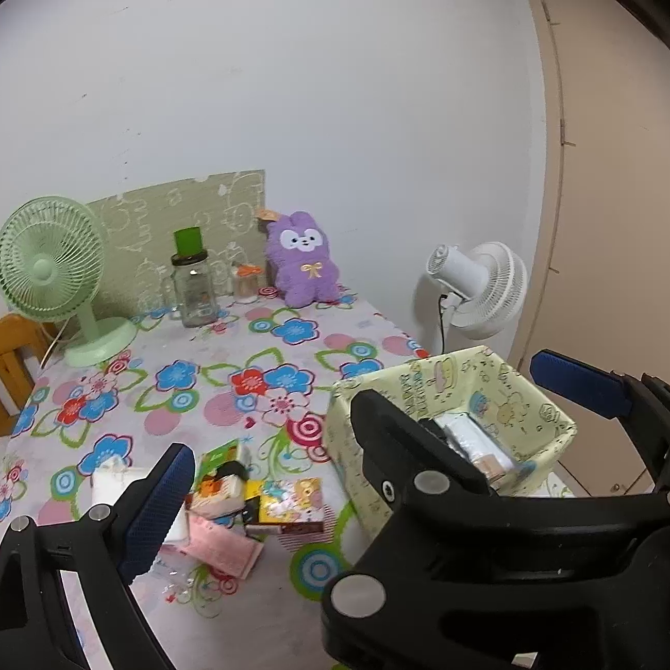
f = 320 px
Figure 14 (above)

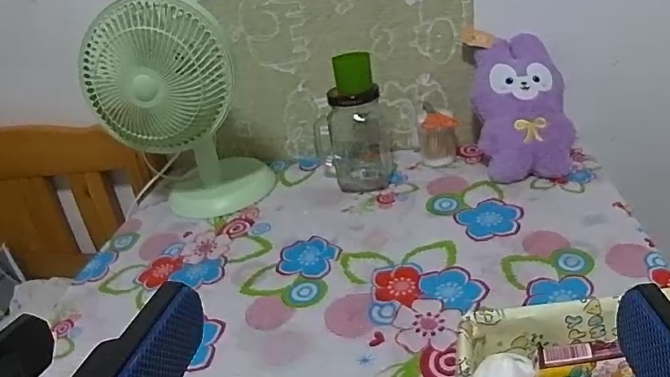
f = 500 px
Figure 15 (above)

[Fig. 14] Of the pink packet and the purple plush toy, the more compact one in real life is the pink packet.
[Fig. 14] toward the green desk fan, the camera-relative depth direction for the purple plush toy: closer
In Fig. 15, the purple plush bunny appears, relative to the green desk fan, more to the right.
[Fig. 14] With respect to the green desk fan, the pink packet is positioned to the right in the frame.
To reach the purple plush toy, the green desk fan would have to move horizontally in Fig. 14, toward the right.
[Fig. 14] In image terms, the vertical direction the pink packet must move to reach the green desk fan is up.
